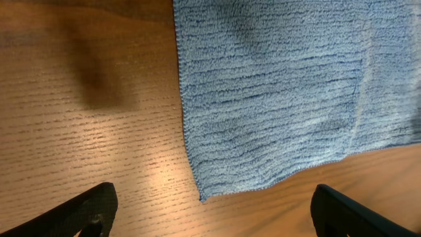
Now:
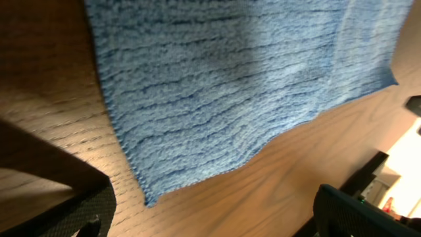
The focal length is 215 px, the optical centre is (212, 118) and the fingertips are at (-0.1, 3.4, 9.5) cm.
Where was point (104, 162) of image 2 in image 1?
[180, 171]
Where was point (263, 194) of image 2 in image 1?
[297, 218]
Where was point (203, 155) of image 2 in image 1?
[237, 176]
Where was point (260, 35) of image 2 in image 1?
[281, 102]
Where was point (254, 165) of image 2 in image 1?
[286, 190]
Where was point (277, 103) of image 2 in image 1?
[301, 145]
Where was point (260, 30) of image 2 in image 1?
[280, 99]
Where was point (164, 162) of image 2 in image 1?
[213, 176]
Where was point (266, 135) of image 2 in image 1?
[291, 168]
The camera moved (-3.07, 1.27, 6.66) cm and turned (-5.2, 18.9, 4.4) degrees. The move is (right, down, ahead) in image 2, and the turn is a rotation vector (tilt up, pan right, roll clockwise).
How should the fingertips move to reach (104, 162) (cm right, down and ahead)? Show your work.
Same point in image 1: (180, 171)
Lens distortion: small
With the camera's turn undone = (180, 171) rotated by (5.2, -18.9, -4.4) degrees = (106, 161)
Shift in x = 106 - 104 = 2 px, too small to triangulate
Depth by eye ≈ 8.8 cm
Right of the camera = (x - centre x) × depth / focal length = (104 - 212) × 8.8 / 215 = -4.4 cm
Down from the camera = (y - centre y) × depth / focal length = (162 - 118) × 8.8 / 215 = 1.8 cm
From the fingertips = (right, down, depth) - fingertips = (-4.4, 1.8, 8.8) - (-0.1, 3.4, 9.5) = (-4.3, -1.6, -0.7) cm
Between the fingers? maybe
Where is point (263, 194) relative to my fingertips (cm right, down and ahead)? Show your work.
Same point in image 1: (297, 218)
Lens distortion: small
With the camera's turn undone = (297, 218) rotated by (5.2, -18.9, -4.4) degrees = (226, 185)
Shift in x = 226 - 263 = -37 px
Pixels from centre = 226 - 212 = 14 px
Depth = (focal length × move right - pixels from centre × move ahead) / shift = (215 × (-3.07) - 14 × 6.66) / (-37) = (-660.05 - 93.24) / (-37) = -753.29 / (-37) = 20.4 cm
Right of the camera = (x - centre x) × depth / focal length = (263 - 212) × 20.4 / 215 = 4.8 cm
Down from the camera = (y - centre y) × depth / focal length = (194 - 118) × 20.4 / 215 = 7.2 cm
From the fingertips = (right, down, depth) - fingertips = (4.8, 7.2, 20.4) - (-0.1, 3.4, 9.5) = (4.9, 3.8, 10.9) cm
Between the fingers? no
